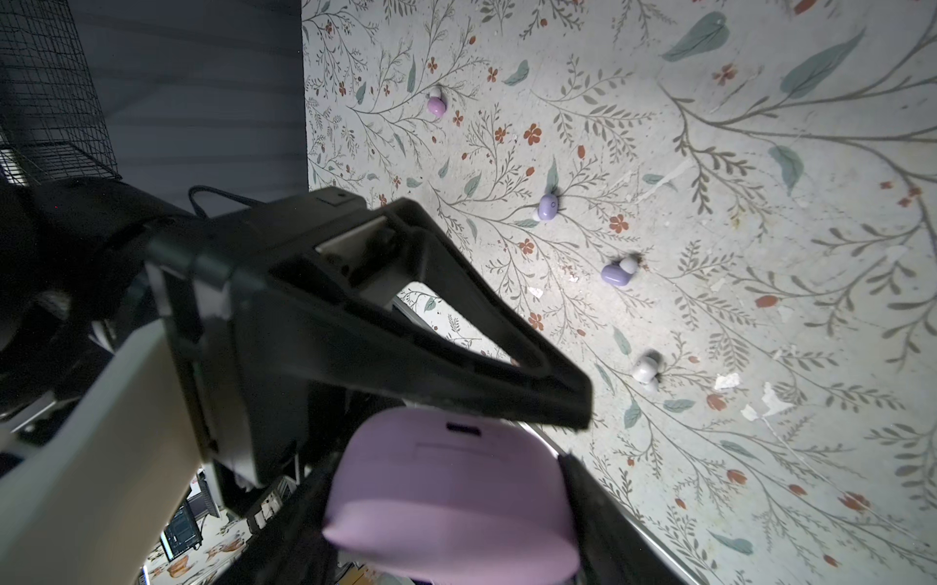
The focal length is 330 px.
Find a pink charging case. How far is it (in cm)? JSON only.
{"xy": [450, 504], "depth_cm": 6.7}
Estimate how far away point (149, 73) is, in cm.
46.6
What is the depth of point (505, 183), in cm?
32.5
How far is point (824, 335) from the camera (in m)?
0.196
